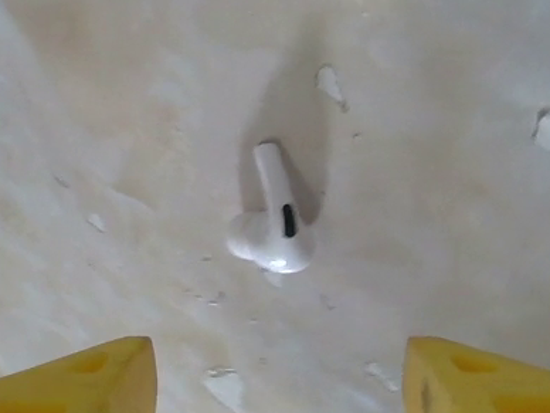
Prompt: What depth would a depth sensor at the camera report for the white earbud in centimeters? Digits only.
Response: 13.9

